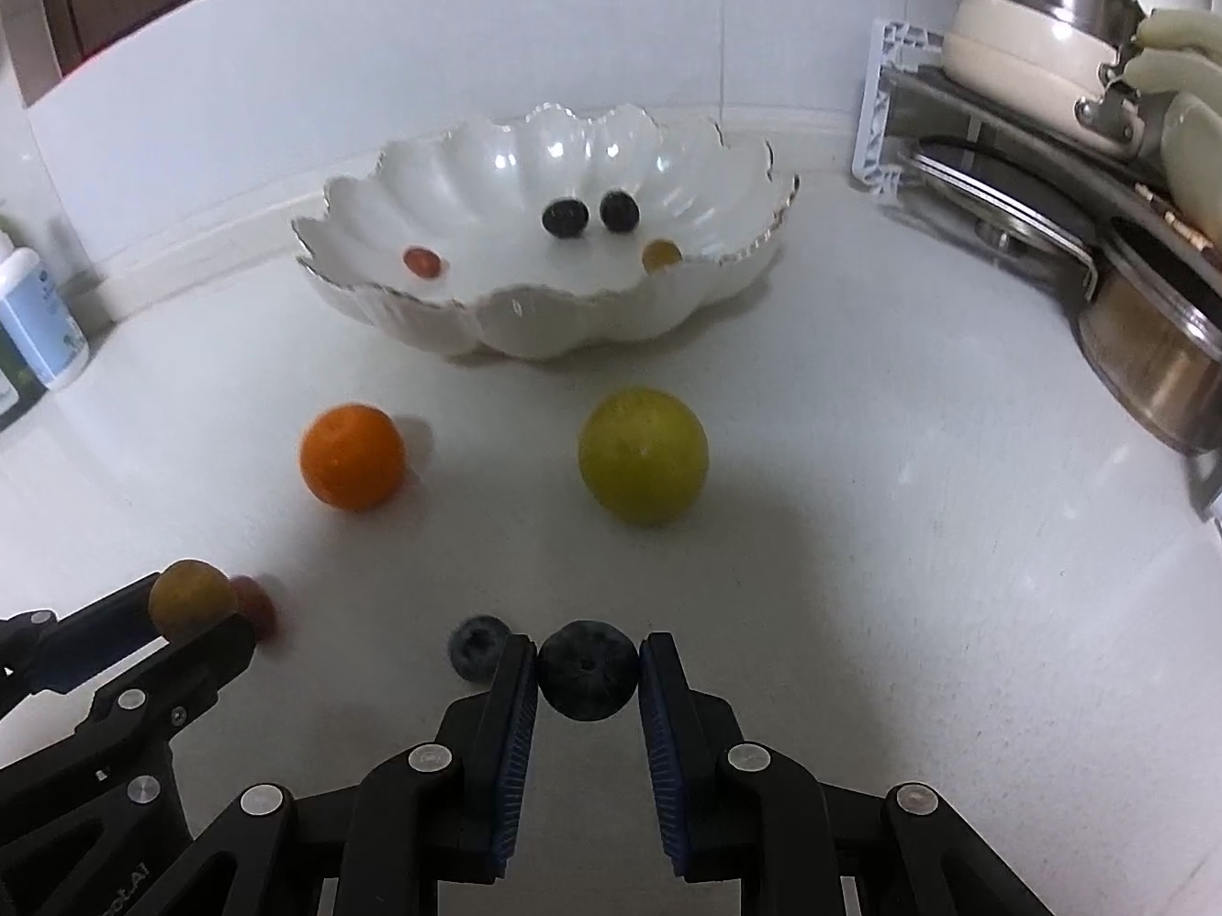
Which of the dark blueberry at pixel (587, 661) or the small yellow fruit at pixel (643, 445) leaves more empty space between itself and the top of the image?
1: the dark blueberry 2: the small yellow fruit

1

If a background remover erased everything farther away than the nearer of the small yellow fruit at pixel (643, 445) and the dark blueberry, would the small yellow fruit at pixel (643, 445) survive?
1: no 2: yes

1

